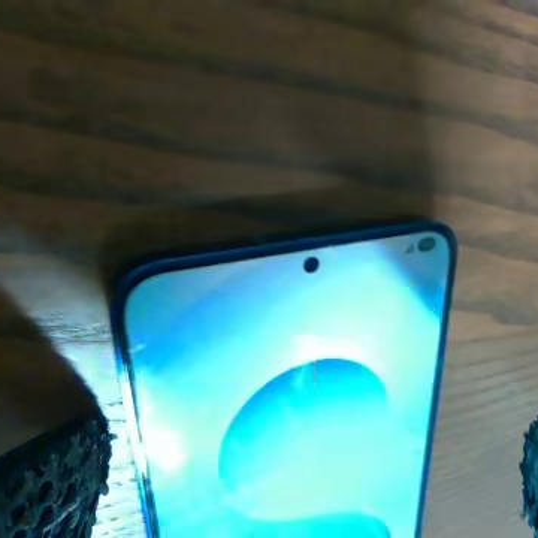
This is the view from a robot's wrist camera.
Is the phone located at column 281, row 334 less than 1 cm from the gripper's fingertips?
No.
